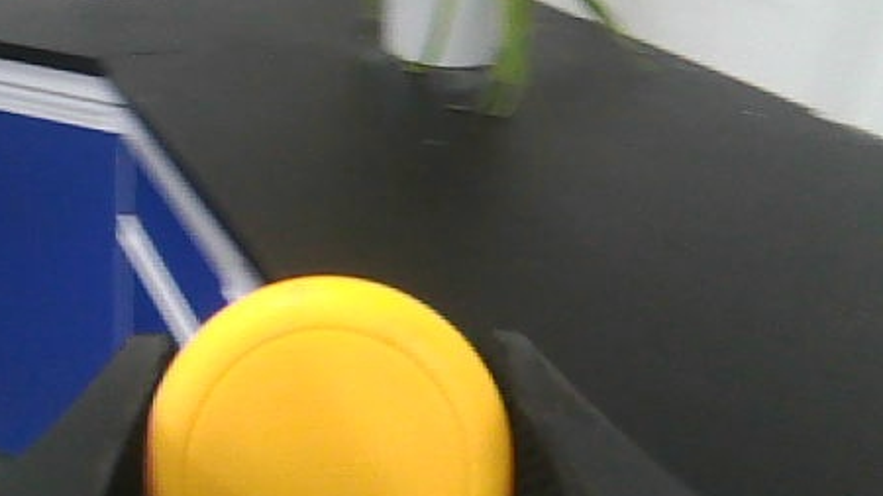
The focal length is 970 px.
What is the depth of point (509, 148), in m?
1.005
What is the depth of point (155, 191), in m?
1.151
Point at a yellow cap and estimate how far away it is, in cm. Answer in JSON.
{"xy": [330, 475], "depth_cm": 8.7}
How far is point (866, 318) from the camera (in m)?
0.736
